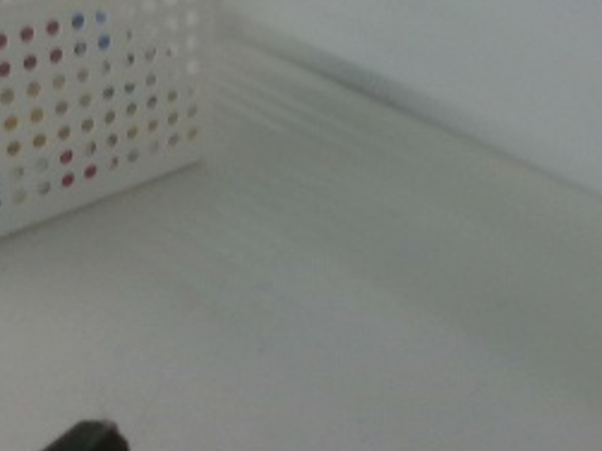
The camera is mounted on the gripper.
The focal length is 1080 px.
Tell me the distance between the camera and the spot at pixel (113, 255). In cm, please. Number only.
Answer: 63.8
Any idea how far the spot at pixel (468, 125) is from the spot at pixel (265, 106) in cm? Number only.
Answer: 15.6
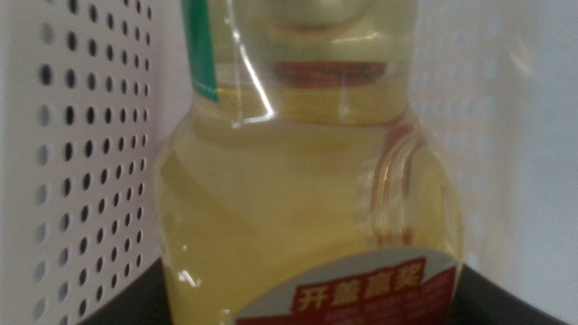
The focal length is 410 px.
Tell me the distance between the camera and the spot at pixel (181, 169). In cm, please. Number only.
Answer: 27.0
Any idea how far the spot at pixel (565, 270) is from the spot at pixel (181, 169) in cm? Number only.
Answer: 27.3
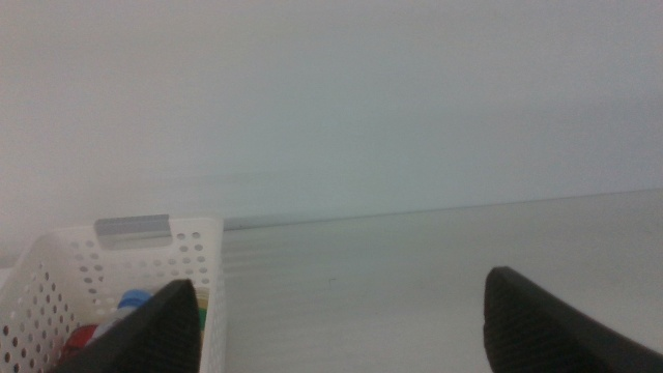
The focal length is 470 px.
Tell me the distance between the camera and the spot at pixel (206, 353). In cm, please. Number only.
Answer: 35.3
Any idea how far the spot at pixel (368, 287) is from the dustbin at pixel (123, 254) in cm? Number only.
Answer: 28.6
